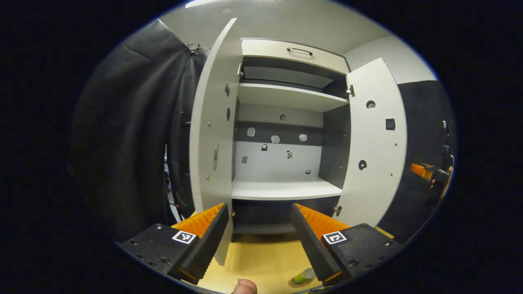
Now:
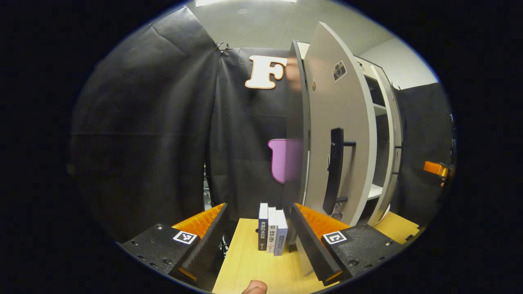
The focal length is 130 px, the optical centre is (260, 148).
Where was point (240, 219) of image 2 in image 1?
hidden
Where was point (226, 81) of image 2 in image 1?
[191, 79]
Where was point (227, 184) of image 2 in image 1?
[184, 172]
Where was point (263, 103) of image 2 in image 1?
hidden
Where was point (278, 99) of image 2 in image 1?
hidden
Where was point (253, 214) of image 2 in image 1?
hidden
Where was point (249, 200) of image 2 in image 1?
hidden
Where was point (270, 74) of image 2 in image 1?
hidden
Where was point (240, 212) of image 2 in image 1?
hidden
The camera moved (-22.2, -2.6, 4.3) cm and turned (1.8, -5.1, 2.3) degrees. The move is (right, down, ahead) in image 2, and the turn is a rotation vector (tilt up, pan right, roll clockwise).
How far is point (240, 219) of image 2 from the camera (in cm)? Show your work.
Same point in image 1: hidden, so can't triangulate
Depth: about 76.7 cm
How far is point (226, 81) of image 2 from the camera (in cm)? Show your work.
Same point in image 1: (191, 79)
Lens distortion: too large to triangulate
Depth: about 67.3 cm
